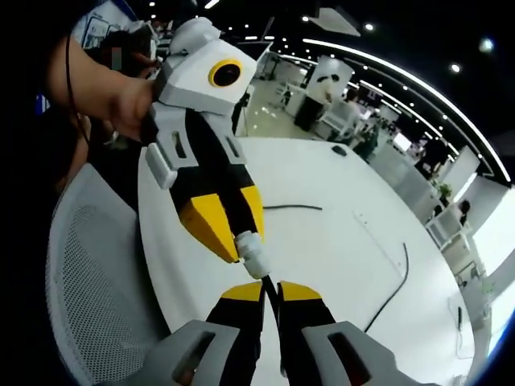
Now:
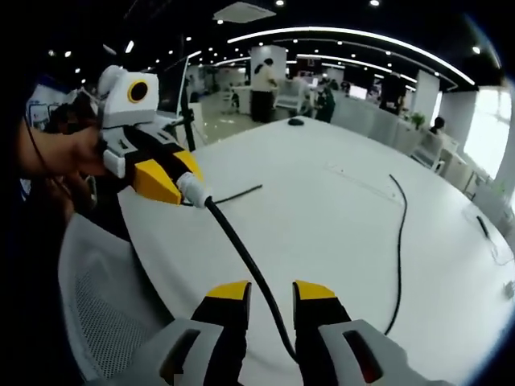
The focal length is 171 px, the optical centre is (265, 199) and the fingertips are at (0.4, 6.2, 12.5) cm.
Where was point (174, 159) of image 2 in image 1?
[241, 201]
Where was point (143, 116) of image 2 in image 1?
[217, 106]
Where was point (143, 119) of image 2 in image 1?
[215, 109]
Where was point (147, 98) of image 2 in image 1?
[233, 88]
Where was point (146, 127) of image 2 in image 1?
[214, 121]
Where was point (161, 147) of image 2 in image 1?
[227, 169]
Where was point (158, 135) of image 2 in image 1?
[227, 142]
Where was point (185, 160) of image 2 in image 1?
[252, 205]
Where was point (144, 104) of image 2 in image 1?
[225, 93]
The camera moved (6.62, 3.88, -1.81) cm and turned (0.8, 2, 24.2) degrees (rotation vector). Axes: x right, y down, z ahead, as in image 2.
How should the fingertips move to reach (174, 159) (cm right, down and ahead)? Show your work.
Match in image 1: (241, 201)
Lens distortion: too large to triangulate
Estimated depth: about 13.7 cm
Right of the camera: about -8.3 cm
Down from the camera: about -3.7 cm
Offset = (right, down, depth) - fingertips = (-8.3, -3.7, 13.7) - (0.4, 6.2, 12.5) = (-8.7, -9.9, 1.2) cm
Would closing now pinch that exact spot? no
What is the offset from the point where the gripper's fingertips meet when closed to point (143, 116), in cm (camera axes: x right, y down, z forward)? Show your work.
Match in image 1: (217, 106)
Lens distortion: too large to triangulate
Estimated depth: about 14.1 cm
Right of the camera: about -14.0 cm
Down from the camera: about -9.6 cm
Offset = (right, down, depth) - fingertips = (-14.0, -9.6, 14.1) - (0.4, 6.2, 12.5) = (-14.4, -15.8, 1.6) cm
Would closing now pinch that exact spot? no
